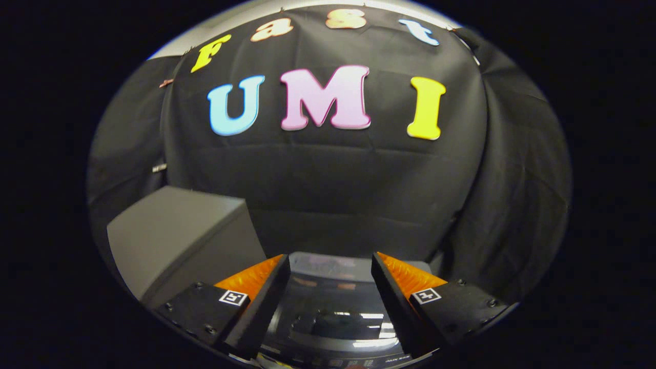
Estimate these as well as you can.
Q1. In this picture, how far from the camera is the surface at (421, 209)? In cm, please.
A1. 71.6 cm

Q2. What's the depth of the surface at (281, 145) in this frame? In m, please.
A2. 0.664 m

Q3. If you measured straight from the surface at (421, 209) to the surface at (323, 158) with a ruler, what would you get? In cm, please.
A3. 54.2 cm

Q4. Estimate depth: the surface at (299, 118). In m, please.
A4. 0.605 m

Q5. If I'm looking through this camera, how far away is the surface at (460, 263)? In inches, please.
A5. 23.7 in

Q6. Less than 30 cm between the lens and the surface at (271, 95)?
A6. nope

